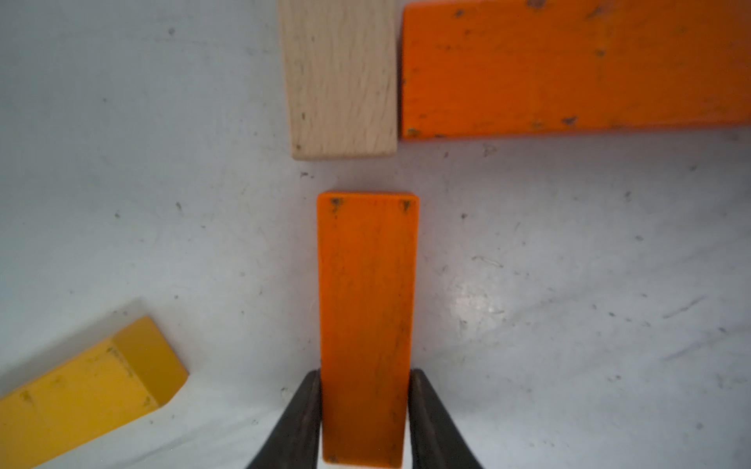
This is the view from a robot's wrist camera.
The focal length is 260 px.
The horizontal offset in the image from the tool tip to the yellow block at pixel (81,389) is 0.10 meters to the left.
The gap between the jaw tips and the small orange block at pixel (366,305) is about 0.04 meters.
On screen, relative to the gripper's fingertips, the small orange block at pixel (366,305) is higher.
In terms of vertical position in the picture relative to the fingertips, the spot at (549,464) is further down.
